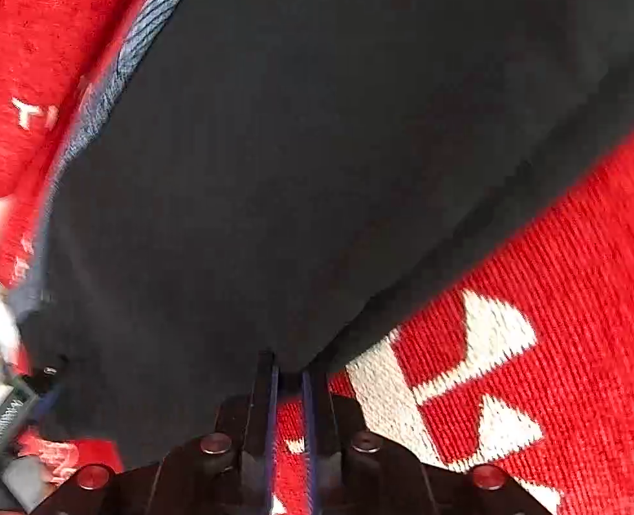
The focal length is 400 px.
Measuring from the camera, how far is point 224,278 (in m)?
0.163

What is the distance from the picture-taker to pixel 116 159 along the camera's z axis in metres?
0.207

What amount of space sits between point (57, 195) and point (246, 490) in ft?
0.963

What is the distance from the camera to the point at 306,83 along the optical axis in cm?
12.6

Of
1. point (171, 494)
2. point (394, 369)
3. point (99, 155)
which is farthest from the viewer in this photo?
point (99, 155)

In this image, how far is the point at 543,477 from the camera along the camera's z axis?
103 mm

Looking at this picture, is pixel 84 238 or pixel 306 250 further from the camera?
pixel 84 238

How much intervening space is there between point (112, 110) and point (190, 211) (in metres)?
0.105

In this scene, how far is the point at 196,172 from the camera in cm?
16.4

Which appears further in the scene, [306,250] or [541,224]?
[306,250]

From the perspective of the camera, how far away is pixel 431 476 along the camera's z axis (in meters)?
0.068

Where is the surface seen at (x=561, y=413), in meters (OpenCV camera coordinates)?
(0.077, 0.048, 0.100)

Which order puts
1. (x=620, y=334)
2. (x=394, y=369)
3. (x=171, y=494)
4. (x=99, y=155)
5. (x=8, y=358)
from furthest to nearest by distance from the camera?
(x=8, y=358) > (x=99, y=155) > (x=394, y=369) > (x=620, y=334) > (x=171, y=494)

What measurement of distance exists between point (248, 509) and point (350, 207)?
0.091 metres

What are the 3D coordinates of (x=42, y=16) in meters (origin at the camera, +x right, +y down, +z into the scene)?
(-0.195, -0.178, 0.198)

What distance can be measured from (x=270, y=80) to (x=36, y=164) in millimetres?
371

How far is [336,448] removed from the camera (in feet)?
0.256

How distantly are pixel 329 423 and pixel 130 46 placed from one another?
0.229 meters

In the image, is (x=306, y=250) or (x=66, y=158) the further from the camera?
(x=66, y=158)

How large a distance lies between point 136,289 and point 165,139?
8.3cm

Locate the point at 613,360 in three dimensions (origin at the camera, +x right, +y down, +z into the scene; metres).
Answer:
(0.088, 0.030, 0.091)

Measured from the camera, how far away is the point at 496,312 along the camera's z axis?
0.106 m

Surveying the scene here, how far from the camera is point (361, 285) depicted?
0.128m
